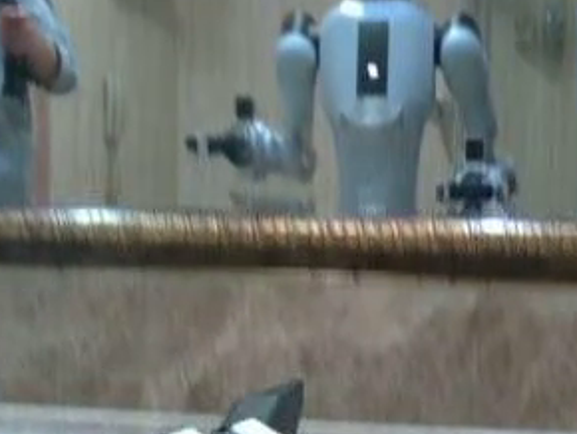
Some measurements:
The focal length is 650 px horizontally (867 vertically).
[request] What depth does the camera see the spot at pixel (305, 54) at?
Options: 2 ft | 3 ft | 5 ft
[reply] 5 ft
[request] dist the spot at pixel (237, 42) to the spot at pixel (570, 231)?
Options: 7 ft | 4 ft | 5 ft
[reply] 7 ft
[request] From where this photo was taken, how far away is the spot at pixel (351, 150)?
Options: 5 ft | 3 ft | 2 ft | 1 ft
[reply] 5 ft
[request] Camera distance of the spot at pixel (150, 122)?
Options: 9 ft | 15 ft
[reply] 9 ft
